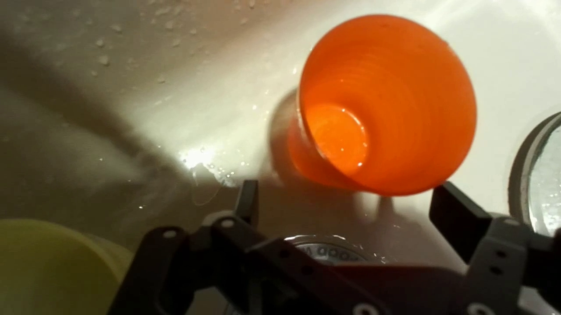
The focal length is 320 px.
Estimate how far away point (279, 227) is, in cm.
19.3
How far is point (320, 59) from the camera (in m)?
0.148
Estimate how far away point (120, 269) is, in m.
0.103
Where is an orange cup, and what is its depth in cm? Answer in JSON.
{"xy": [395, 109], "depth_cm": 18.0}
